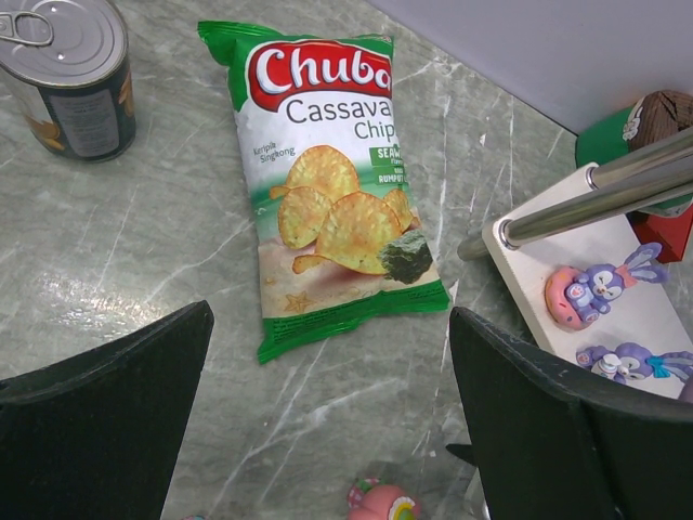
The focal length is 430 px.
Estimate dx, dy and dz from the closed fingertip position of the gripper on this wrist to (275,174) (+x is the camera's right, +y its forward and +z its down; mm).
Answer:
(-47, 171, -84)

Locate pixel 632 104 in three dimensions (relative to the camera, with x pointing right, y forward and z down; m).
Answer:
(0.366, 0.532, -0.201)

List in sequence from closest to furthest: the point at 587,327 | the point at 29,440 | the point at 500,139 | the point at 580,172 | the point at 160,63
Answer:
the point at 29,440
the point at 160,63
the point at 587,327
the point at 580,172
the point at 500,139

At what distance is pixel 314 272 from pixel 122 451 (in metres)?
0.232

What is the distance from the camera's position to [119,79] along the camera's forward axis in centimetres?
26.2

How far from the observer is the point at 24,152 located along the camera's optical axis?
12.43 inches

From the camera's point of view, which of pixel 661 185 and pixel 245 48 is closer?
pixel 661 185

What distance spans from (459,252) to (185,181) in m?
0.284

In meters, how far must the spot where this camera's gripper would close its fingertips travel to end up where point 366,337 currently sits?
0.255

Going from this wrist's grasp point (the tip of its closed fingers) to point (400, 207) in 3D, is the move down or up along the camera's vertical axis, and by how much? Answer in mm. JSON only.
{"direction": "up", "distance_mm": 62}

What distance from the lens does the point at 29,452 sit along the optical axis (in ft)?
0.212

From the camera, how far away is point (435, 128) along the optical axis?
0.485 meters

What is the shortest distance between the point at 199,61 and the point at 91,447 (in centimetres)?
38.7

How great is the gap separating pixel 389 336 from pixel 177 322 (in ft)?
0.999

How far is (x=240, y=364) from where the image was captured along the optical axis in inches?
13.67

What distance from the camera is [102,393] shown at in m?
0.083

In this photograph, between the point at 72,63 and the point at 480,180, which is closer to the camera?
the point at 72,63

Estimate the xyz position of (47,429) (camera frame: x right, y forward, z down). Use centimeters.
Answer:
(-4.8, 6.8, 2.7)

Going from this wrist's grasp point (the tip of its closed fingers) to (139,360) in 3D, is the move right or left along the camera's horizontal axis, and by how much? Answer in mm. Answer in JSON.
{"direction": "left", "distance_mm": 42}

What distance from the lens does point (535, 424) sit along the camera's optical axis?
82mm

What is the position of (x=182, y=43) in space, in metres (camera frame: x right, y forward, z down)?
(-0.148, 0.383, -0.200)

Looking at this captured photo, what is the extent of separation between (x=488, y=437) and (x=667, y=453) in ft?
0.197

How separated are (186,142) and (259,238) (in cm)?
11.1

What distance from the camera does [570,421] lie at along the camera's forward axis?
2.72 inches

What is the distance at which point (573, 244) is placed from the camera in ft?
1.448

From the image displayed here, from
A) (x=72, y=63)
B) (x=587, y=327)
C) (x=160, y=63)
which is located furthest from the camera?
(x=587, y=327)

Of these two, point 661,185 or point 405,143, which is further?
point 405,143
